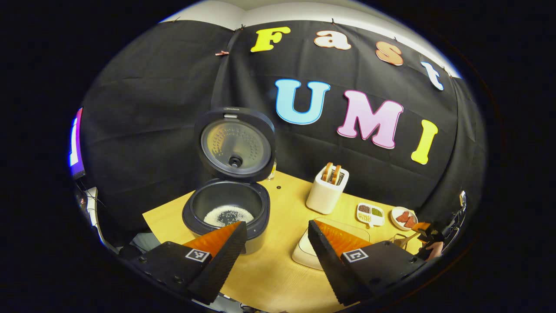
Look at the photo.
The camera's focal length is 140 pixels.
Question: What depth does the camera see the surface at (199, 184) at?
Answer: ~100.4 cm

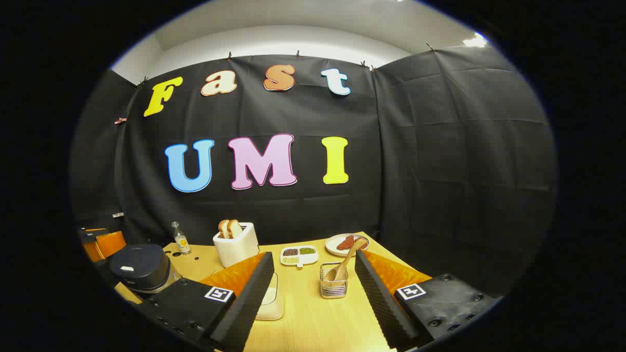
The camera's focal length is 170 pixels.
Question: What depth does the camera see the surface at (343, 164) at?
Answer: ~101.3 cm

